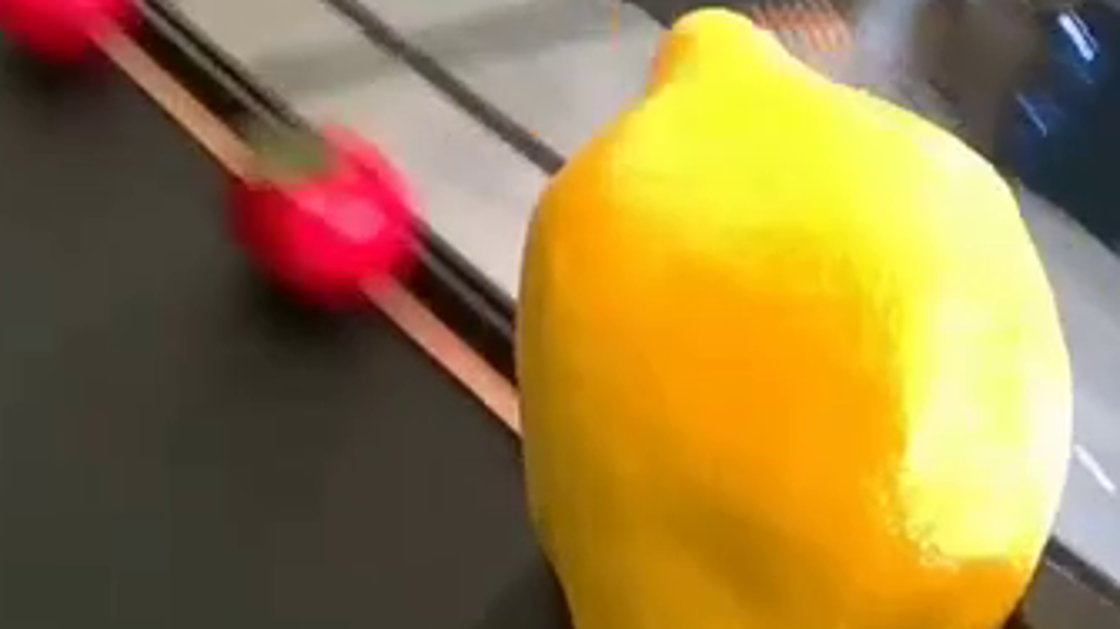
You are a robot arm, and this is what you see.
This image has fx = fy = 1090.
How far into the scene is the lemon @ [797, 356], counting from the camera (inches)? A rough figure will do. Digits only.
3
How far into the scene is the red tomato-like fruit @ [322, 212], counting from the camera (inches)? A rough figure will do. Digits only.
17
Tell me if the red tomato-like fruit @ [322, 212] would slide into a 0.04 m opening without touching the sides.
no
